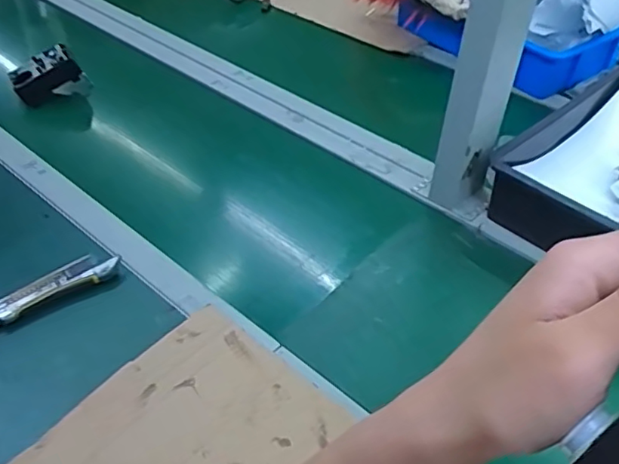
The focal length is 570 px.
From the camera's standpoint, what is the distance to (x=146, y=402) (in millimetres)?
531

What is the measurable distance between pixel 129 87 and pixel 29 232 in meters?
0.690

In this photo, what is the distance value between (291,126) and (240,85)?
0.517ft

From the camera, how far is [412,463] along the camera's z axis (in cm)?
24.9

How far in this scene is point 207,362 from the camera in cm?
56.4

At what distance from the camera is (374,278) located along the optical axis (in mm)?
671

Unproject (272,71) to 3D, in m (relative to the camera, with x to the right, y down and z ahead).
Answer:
(-0.074, -0.330, 1.191)

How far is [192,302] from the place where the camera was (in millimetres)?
630

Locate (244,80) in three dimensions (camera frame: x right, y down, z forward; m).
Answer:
(-0.112, -0.266, 1.023)

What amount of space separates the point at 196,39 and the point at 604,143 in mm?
849

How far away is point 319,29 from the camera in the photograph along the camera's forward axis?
120.0cm

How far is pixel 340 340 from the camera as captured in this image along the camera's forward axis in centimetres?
61.6

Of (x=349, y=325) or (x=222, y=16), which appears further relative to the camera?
(x=222, y=16)

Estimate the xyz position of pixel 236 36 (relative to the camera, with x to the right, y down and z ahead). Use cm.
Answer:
(-15.5, -42.0, 125.3)

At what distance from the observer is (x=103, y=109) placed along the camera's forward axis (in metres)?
1.379

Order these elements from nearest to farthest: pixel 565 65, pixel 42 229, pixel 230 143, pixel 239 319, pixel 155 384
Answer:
pixel 155 384 < pixel 239 319 < pixel 42 229 < pixel 565 65 < pixel 230 143

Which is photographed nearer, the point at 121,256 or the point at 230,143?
the point at 121,256

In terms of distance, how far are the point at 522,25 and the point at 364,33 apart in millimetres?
674

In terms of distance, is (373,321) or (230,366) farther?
(373,321)

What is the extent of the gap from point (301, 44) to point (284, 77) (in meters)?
0.077

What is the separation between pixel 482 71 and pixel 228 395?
0.438 meters

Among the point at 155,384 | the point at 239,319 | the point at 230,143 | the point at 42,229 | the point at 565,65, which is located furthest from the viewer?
the point at 230,143

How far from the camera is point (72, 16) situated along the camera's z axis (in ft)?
4.056
